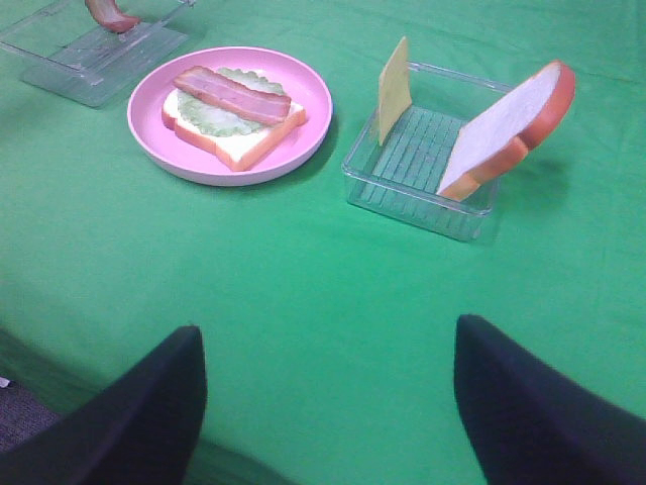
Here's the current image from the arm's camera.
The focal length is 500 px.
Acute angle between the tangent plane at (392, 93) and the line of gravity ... 13°
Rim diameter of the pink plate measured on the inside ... 19.9 cm
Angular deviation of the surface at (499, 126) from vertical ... 28°
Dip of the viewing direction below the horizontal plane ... 52°
